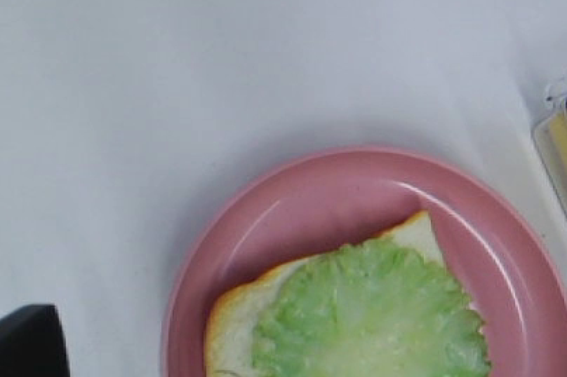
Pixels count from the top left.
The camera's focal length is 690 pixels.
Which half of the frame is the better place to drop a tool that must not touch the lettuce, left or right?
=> left
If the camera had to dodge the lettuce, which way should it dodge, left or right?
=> left
